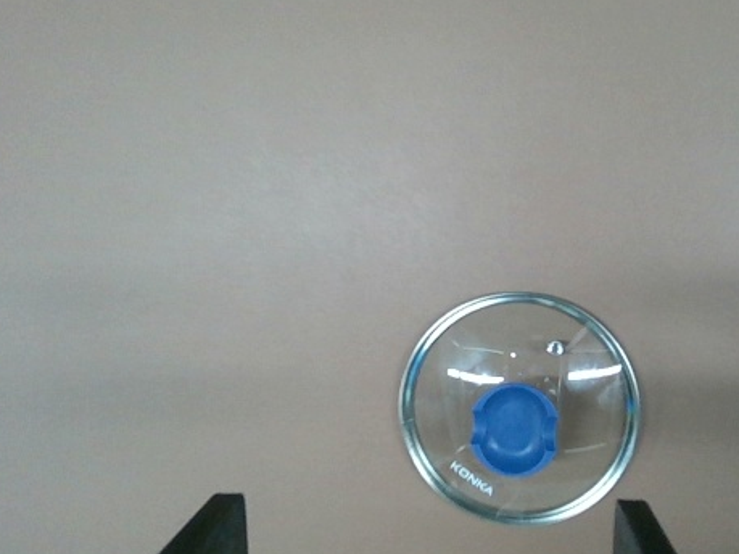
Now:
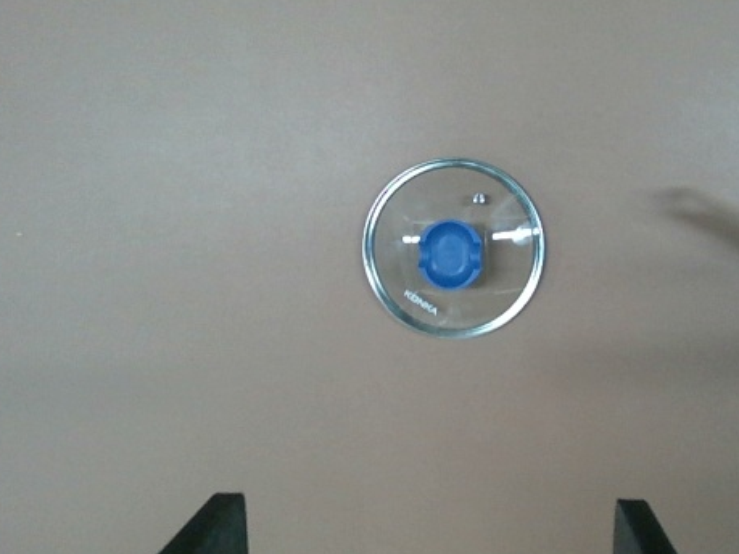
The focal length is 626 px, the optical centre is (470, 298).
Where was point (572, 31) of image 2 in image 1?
[688, 133]
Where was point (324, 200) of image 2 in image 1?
[354, 335]
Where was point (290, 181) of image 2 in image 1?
[313, 309]
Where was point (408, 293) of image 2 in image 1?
[456, 466]
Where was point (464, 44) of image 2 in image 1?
[544, 146]
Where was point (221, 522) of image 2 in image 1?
on the gripper
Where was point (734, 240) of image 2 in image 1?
out of view
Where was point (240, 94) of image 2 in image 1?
[257, 198]
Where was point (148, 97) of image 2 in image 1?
[147, 198]
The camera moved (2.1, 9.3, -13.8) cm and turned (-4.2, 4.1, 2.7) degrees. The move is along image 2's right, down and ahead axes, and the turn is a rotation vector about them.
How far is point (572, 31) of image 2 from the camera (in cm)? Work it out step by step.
Same point in image 1: (688, 133)
Lens distortion: small
Without the rotation = (688, 133) rotated by (4.2, -4.1, -2.7) degrees = (634, 78)
Shift in x = 634 - 572 = 62 px
Pixels from centre = 634 - 470 = 164 px
Depth = (focal length * move right - pixels from centre * move ahead) / shift = (626 * 2.1 - 164 * (-13.8)) / 62 = (1314.6 - (-2263.2)) / 62 = 3577.8 / 62 = 57.7 cm
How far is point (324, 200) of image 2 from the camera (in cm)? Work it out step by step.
Same point in image 1: (354, 335)
Lens distortion: small
Without the rotation = (354, 335) rotated by (4.2, -4.1, -2.7) degrees = (308, 296)
Shift in y = 296 - 200 = 96 px
Pixels from centre = 296 - 298 = -2 px
Depth = (focal length * move down - pixels from centre * move ahead) / shift = (626 * 9.3 - (-2) * (-13.8)) / 96 = (5821.8 - 27.6) / 96 = 5794.2 / 96 = 60.4 cm
